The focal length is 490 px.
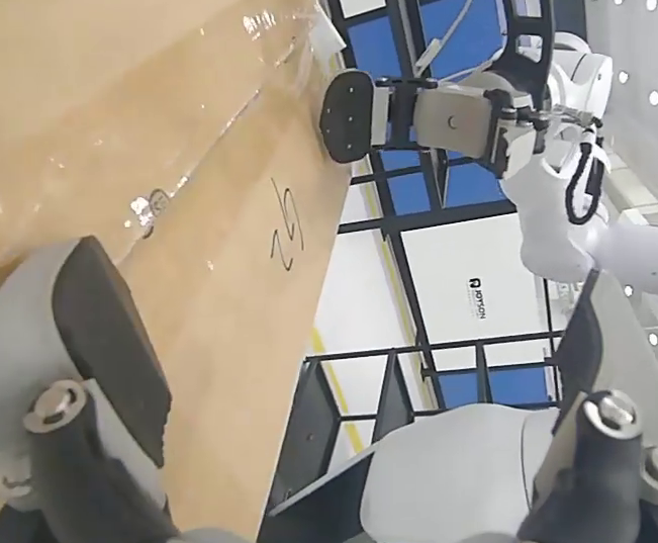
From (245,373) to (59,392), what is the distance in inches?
4.60

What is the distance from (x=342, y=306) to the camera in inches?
102.20

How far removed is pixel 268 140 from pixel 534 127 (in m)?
0.163

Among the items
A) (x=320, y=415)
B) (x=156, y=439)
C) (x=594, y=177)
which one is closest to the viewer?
(x=156, y=439)

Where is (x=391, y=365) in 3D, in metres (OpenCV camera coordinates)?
(0.232, 0.348, 1.798)

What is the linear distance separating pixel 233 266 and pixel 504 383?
12.490ft

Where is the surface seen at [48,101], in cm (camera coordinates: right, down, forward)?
(-6.6, -4.0, 11.3)

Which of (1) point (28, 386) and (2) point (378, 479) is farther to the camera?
(2) point (378, 479)

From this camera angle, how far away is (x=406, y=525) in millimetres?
518

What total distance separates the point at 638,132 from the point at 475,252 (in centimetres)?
327.3

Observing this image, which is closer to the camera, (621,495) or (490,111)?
(621,495)

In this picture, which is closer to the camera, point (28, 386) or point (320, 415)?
point (28, 386)

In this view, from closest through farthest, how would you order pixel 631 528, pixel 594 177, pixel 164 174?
1. pixel 631 528
2. pixel 164 174
3. pixel 594 177

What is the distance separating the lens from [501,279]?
3.334m

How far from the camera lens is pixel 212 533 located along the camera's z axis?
69mm

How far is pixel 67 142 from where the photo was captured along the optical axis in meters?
0.118

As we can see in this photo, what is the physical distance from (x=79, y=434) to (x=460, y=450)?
523mm

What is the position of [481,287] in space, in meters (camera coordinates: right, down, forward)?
(1.085, 0.116, 3.402)

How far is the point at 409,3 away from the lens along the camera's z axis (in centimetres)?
107.0

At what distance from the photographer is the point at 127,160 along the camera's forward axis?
140 mm

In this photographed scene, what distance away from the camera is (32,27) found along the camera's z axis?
10.8cm

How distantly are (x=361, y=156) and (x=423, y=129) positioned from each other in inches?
1.81

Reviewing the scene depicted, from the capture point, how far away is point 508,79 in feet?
1.103
